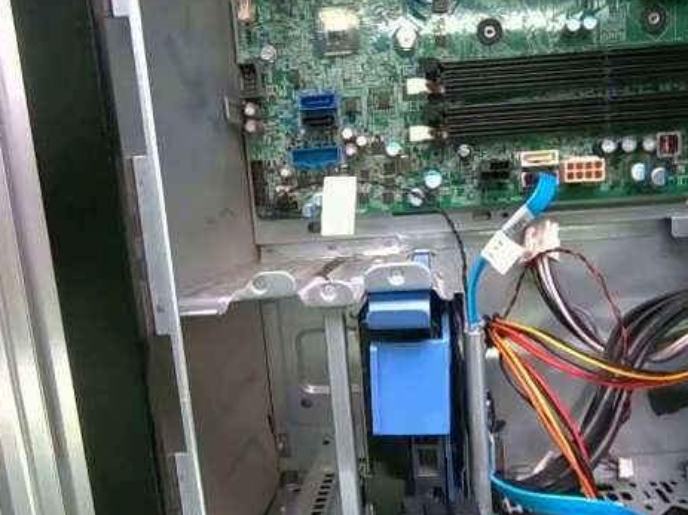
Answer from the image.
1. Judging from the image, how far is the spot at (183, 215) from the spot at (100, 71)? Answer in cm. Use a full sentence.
The actual distance between the spot at (183, 215) and the spot at (100, 71) is close to 9.0 cm.
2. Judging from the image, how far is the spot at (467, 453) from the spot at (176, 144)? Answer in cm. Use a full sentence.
The actual distance between the spot at (467, 453) and the spot at (176, 144) is close to 15.1 cm.
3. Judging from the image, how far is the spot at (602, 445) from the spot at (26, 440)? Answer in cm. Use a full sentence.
The actual distance between the spot at (602, 445) and the spot at (26, 440) is close to 31.9 cm.
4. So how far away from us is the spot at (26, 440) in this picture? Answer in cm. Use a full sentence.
Looking through the camera, the spot at (26, 440) is about 35.2 cm away.
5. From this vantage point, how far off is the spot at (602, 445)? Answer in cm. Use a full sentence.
Seen from the camera, the spot at (602, 445) lies at a depth of 23.4 cm.
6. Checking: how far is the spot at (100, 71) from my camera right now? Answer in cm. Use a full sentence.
The spot at (100, 71) has a depth from the camera of 14.2 cm.
